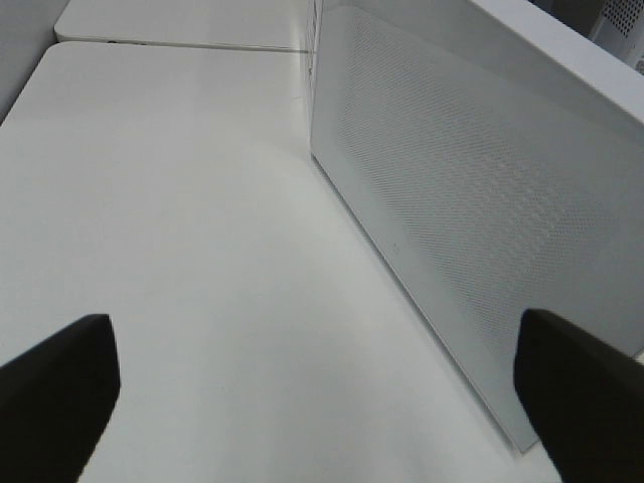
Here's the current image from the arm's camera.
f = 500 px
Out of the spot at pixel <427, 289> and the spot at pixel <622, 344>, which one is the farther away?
The spot at pixel <427, 289> is more distant.
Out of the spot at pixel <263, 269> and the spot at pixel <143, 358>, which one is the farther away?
The spot at pixel <263, 269> is more distant.
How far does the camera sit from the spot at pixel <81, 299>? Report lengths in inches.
Roughly 16 inches from the viewpoint.
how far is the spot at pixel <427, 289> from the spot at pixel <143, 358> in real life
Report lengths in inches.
Roughly 9 inches in a straight line.
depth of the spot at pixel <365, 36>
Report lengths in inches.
Depth: 15 inches.
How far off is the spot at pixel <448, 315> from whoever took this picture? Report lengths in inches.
It's about 15 inches away.
